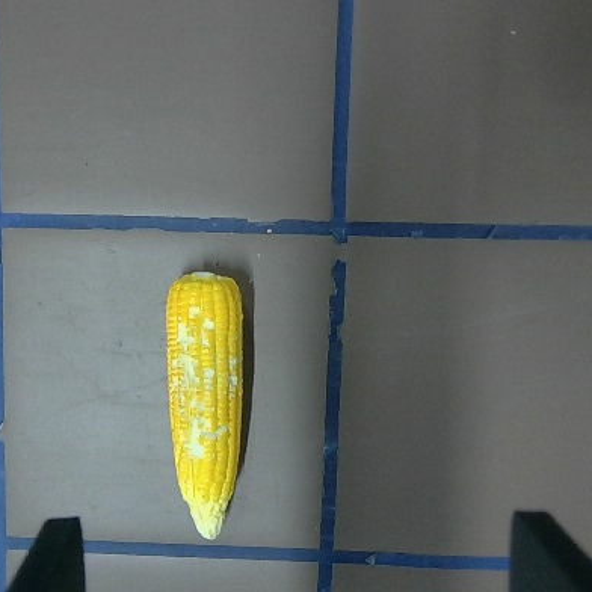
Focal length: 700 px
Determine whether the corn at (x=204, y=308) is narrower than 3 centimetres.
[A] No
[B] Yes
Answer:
[A]
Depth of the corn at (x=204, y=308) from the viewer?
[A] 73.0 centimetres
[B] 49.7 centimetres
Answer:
[B]
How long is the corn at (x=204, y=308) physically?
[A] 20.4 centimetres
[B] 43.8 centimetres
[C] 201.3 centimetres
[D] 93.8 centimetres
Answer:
[A]
